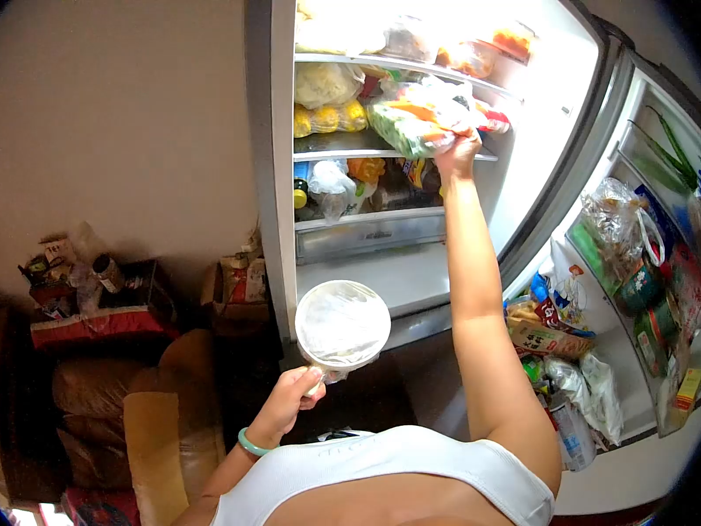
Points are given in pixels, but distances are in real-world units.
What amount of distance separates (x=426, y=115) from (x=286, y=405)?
18.15 inches

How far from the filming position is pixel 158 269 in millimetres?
883

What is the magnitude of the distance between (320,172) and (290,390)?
322 millimetres

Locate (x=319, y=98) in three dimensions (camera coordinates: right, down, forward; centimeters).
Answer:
(-4.2, -24.9, 35.2)

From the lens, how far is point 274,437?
32.4 centimetres

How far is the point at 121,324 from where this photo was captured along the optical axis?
77.0 cm

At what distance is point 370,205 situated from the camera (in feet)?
2.13

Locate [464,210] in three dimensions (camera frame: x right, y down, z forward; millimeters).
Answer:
(169, -77, 369)

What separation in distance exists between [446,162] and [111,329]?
1240mm

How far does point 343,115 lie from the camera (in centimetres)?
39.6

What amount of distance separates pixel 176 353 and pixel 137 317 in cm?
31.0

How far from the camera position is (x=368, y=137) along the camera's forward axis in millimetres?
426

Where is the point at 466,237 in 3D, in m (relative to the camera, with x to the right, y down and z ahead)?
(0.168, -0.036, 0.364)

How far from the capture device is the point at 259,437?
12.44 inches

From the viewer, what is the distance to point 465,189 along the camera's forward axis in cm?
37.2

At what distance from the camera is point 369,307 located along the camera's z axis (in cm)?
44.3

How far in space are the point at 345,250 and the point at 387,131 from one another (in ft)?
0.88
